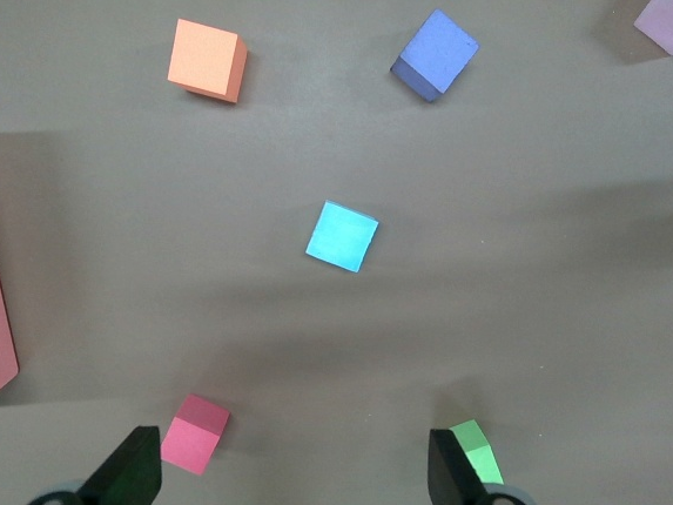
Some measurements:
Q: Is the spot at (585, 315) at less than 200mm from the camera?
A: No.
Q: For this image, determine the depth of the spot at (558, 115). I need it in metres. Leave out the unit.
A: 0.535
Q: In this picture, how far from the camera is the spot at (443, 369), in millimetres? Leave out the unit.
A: 584
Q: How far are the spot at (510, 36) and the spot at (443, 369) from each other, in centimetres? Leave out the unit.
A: 40.2
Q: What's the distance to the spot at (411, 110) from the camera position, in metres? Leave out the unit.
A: 0.528
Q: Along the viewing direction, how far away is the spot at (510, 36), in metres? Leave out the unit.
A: 0.519
